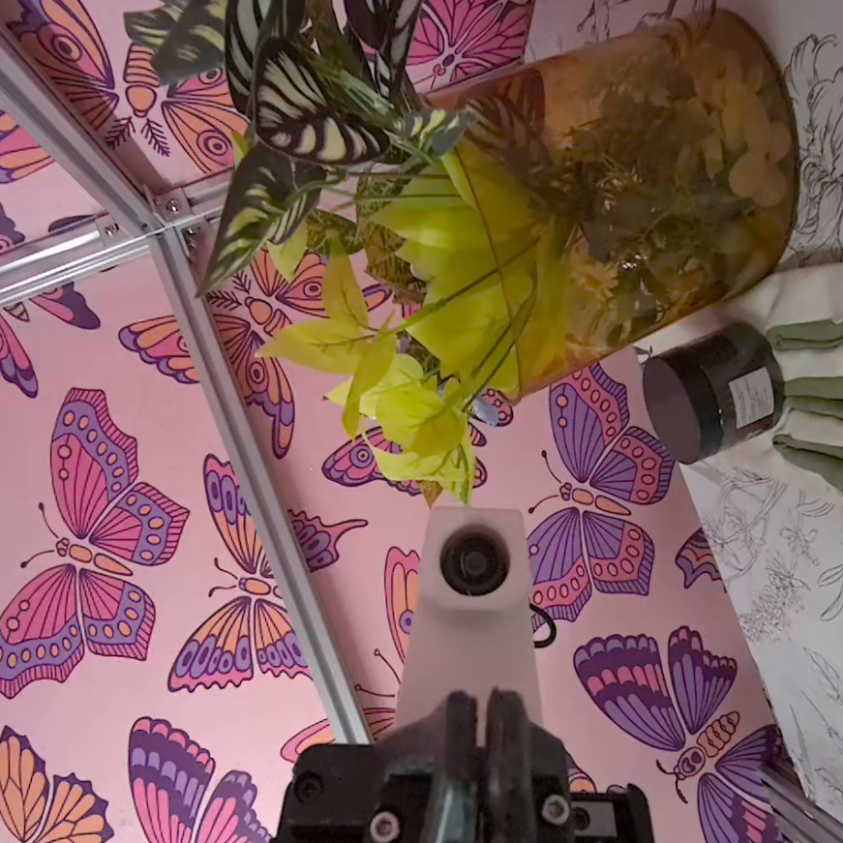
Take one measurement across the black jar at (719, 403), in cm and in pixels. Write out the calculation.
Actual size ≈ 6.3 cm
Opposite edges: (693, 343), (736, 442)
Size in pixels = √((736 − 693)² + (442 − 343)²) = 108 px
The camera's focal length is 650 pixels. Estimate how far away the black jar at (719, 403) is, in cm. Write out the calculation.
Depth = focal length × actual size / size in pixels = 650 × 6.3 / 108 = 37.9 cm
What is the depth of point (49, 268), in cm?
65.0
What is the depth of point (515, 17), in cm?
61.4
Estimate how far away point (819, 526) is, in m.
0.433
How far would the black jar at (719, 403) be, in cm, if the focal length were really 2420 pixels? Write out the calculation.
Depth = focal length × actual size / size in pixels = 2420 × 6.3 / 108 = 141.2 cm
